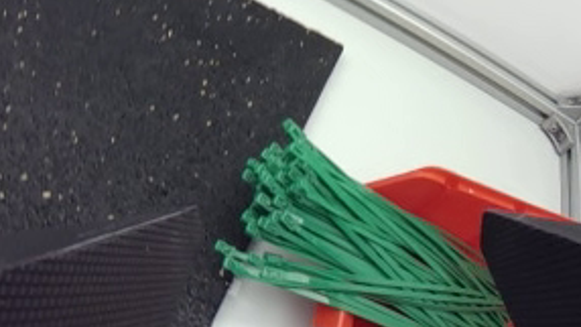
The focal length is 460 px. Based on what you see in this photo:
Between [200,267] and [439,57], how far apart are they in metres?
0.43

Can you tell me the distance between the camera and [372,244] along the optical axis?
339mm

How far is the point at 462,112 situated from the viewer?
1.856 ft

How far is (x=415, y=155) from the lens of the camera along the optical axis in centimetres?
50.5

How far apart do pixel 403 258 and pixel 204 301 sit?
0.16 meters

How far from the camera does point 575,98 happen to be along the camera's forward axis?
0.59 m

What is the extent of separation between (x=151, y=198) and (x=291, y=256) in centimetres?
12.7

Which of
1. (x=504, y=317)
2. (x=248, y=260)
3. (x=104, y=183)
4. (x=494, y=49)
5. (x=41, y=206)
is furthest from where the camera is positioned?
(x=494, y=49)

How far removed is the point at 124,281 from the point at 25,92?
382 mm

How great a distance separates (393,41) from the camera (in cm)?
59.2

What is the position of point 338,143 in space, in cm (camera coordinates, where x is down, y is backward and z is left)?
(-2.1, -47.9, -4.9)

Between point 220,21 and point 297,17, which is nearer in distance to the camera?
point 220,21

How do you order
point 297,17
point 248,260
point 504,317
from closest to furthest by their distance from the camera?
point 248,260, point 504,317, point 297,17

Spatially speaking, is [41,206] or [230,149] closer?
[41,206]

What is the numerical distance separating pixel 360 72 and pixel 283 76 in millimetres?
110

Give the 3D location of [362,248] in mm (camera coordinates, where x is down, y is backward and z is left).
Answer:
(64, -335, -52)

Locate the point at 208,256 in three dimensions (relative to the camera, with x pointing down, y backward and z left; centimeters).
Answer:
(7.7, -36.8, 6.7)

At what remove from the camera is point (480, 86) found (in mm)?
603

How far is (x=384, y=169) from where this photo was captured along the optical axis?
1.578 feet

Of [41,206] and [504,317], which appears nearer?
[41,206]

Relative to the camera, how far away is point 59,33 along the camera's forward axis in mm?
419

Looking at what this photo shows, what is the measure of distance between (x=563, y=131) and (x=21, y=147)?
664mm

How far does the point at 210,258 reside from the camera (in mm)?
368
